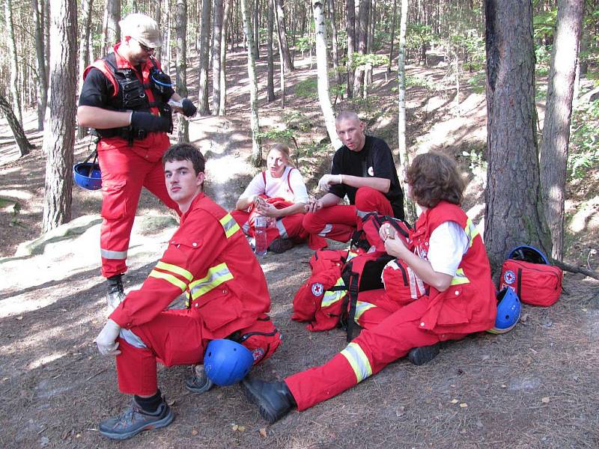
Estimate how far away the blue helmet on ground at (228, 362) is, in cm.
263.5
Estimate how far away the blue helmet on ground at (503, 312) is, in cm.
313.5
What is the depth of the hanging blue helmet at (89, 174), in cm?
430.5
